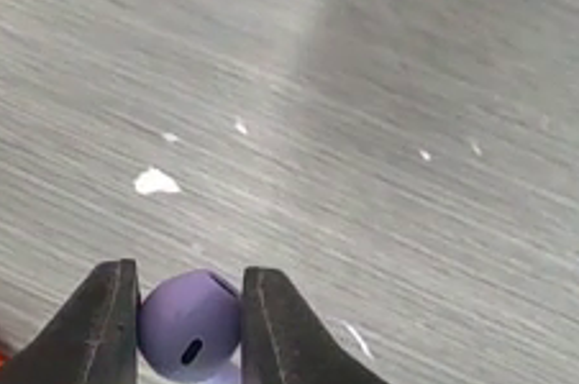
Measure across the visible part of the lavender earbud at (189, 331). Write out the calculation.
True span ≈ 1.6 cm
Endpoints: (189, 272), (189, 382)
Apparent span = 382 - 272 = 110 px
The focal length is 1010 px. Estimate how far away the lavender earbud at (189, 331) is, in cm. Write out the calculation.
Distance = focal length * true span / apparent span = 1010 * 1.6 / 110 = 14.7 cm
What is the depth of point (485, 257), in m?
0.240
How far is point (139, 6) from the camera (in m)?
0.247
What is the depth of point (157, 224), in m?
0.260
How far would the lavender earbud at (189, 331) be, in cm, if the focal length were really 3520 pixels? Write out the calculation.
Distance = focal length * true span / apparent span = 3520 * 1.6 / 110 = 51.2 cm
